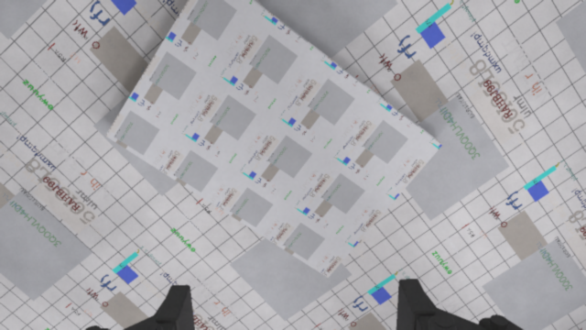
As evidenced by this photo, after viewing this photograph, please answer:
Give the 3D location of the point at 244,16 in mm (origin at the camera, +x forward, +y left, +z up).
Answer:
(330, 37, 113)

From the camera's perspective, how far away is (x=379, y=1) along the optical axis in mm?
344

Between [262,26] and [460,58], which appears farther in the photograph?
[460,58]

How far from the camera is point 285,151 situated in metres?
0.364

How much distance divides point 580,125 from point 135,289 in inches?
17.11

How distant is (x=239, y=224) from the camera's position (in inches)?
15.88

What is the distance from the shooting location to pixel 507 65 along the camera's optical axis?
361 mm

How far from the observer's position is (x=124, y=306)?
1.412ft

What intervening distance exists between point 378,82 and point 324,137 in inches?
2.53

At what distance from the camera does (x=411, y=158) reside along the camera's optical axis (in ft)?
1.205

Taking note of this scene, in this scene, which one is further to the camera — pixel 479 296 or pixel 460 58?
pixel 479 296

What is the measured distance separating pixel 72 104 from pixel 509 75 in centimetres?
36.7

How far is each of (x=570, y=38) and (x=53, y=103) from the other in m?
0.430

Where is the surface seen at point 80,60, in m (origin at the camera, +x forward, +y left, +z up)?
(0.356, 0.174, 0.085)

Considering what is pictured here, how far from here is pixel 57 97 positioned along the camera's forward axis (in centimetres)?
36.5

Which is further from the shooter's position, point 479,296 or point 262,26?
point 479,296

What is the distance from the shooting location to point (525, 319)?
441mm
